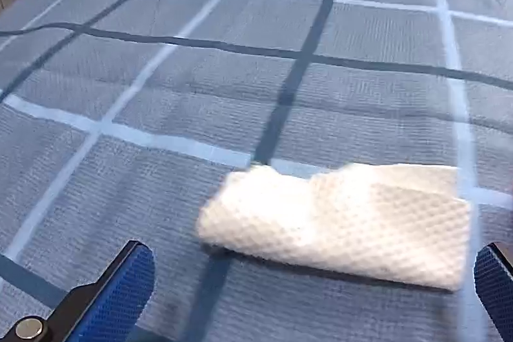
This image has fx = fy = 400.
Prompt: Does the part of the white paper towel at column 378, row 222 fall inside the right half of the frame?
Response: yes

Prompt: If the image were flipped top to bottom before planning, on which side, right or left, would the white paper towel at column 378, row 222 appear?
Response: right

